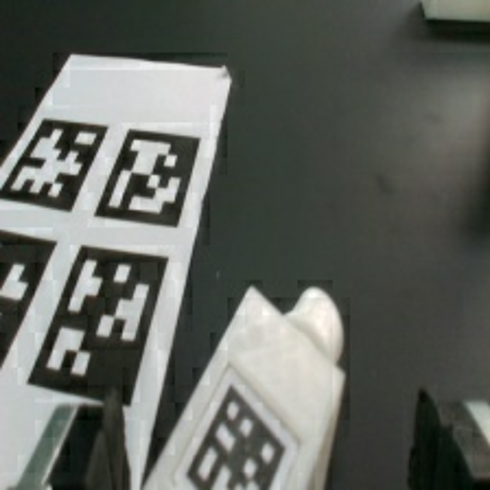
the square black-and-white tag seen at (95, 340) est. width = 4.6 centimetres.
